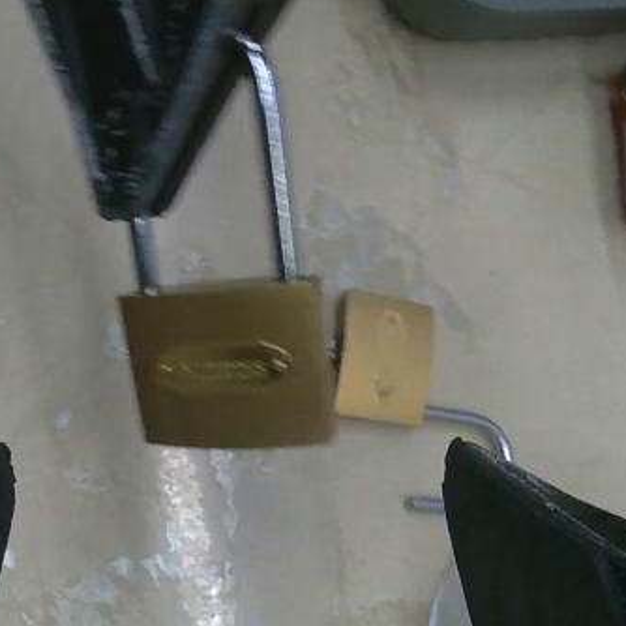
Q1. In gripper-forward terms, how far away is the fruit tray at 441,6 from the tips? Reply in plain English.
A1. The fruit tray at 441,6 lies ahead of the gripper tips, along the gripper axis, by 312 millimetres.

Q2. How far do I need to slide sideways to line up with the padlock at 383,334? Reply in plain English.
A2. The left-right offset of the padlock at 383,334 with respect to the end effector is 79 millimetres right.

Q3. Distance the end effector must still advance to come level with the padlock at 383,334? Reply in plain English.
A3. The fingertips would come level with the padlock at 383,334 after a forward move of 180 millimetres.

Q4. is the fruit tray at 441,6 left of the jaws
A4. No

